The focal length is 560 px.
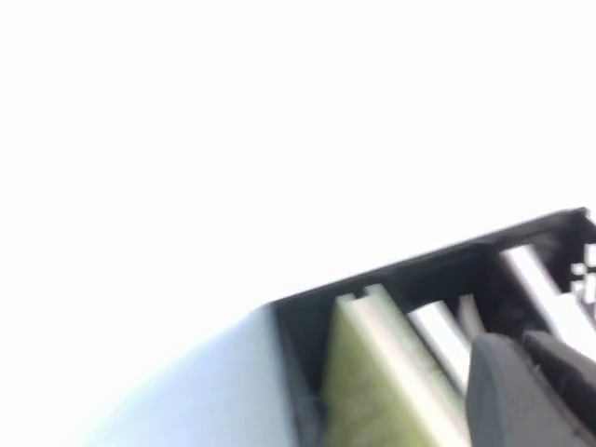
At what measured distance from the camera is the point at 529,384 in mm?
87

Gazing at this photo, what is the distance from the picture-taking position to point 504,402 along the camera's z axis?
0.085 m

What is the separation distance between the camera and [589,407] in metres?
0.086

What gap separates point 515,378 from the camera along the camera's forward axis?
0.293ft

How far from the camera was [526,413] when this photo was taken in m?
0.079

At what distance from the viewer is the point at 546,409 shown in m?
0.080

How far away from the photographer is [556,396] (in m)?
0.086

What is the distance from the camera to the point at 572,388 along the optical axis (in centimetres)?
9.0

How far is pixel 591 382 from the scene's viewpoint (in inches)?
3.46
